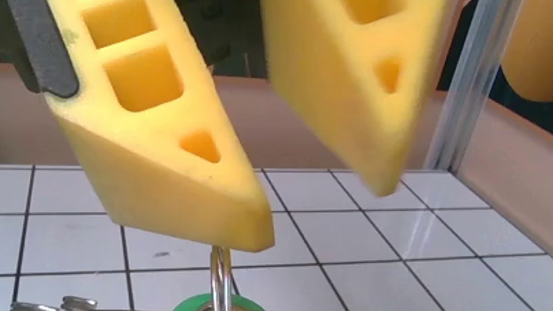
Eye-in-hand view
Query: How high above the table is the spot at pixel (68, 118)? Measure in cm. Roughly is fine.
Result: It's 30 cm up.
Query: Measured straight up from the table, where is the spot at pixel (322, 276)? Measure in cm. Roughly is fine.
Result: It's 0 cm up.
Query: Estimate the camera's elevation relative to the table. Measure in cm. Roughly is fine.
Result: It's 34 cm up.
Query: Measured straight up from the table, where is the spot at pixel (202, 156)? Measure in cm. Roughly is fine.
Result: Its height is 30 cm.
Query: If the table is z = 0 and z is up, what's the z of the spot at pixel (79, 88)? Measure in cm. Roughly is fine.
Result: Its height is 31 cm.
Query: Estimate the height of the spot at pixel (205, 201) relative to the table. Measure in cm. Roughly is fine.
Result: It's 30 cm up.
